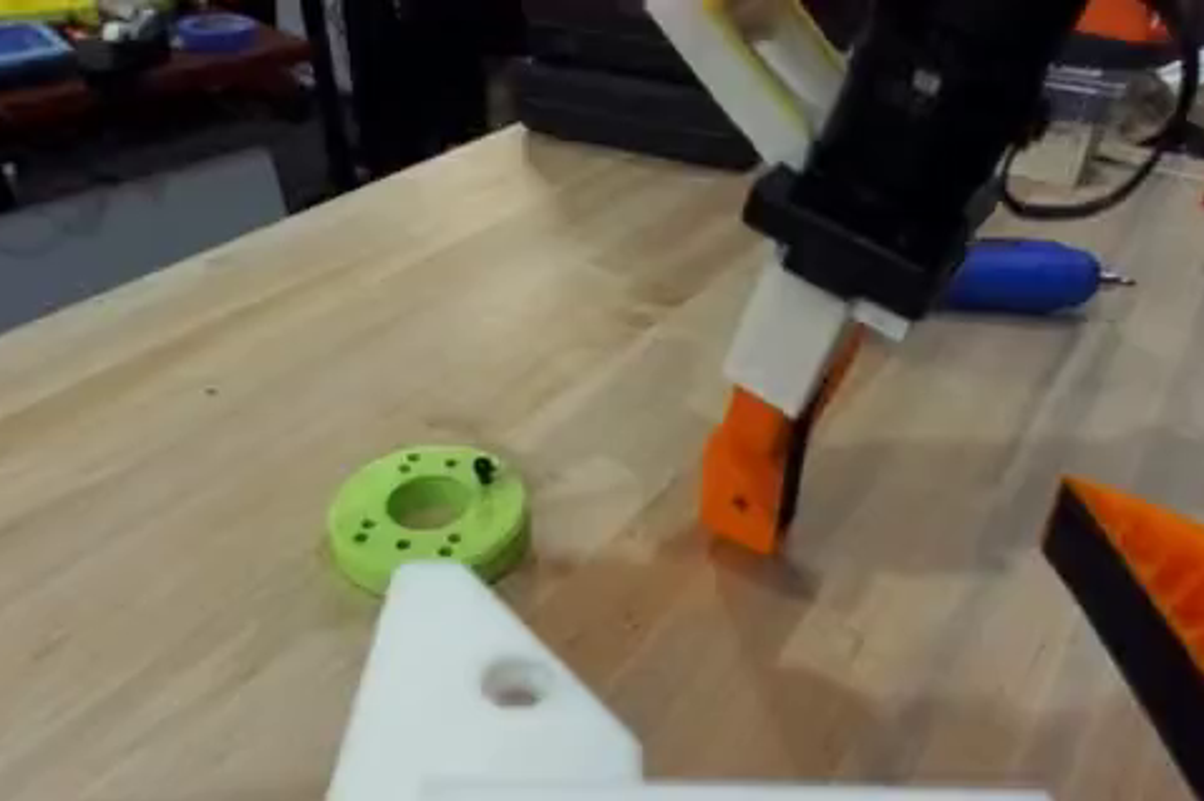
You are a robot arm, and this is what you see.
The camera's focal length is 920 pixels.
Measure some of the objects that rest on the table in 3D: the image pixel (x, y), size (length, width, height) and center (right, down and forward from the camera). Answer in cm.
green plastic ring: [464, 505], [8.6, 7.4, 2.2], [-7.8, 5.5, 41.8] cm

